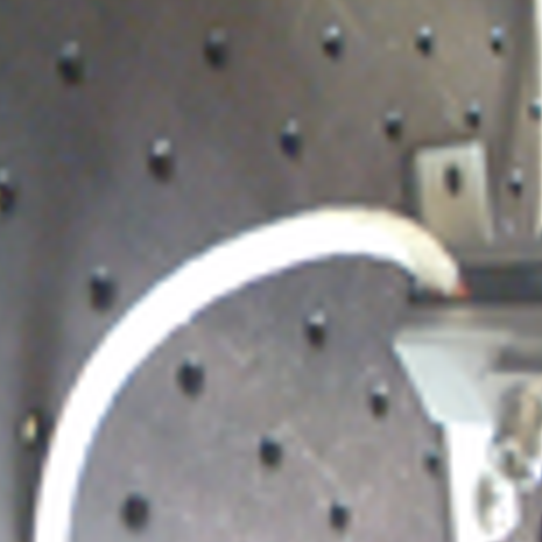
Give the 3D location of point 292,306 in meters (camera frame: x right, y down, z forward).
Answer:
(0.005, 0.006, 0.170)

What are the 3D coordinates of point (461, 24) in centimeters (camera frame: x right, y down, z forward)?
(5.5, -5.5, 21.1)

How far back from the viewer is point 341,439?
17.6 centimetres

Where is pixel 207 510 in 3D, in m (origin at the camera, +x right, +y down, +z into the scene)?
(-0.013, 0.038, 0.154)

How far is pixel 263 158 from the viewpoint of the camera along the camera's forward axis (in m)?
0.167

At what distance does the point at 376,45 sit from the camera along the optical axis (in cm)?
19.0

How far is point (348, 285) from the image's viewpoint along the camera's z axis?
18.0 centimetres

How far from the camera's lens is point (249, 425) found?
16.1 cm

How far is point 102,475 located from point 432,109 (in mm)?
117

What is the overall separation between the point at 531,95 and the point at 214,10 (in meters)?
0.118

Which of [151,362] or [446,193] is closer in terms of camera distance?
[151,362]

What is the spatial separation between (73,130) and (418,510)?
0.373 ft

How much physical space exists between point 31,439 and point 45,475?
0.013m

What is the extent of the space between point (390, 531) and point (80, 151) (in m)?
0.104

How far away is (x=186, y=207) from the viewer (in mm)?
155

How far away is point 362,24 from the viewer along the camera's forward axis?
0.616 ft

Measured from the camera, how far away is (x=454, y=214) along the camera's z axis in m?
0.200

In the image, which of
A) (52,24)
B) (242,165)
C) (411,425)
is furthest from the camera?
(411,425)

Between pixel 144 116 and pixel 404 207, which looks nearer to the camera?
pixel 144 116

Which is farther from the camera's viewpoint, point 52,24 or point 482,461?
point 482,461

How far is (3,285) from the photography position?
5.18 inches

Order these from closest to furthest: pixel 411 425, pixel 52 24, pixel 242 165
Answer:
1. pixel 52 24
2. pixel 242 165
3. pixel 411 425

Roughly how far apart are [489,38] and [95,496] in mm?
155
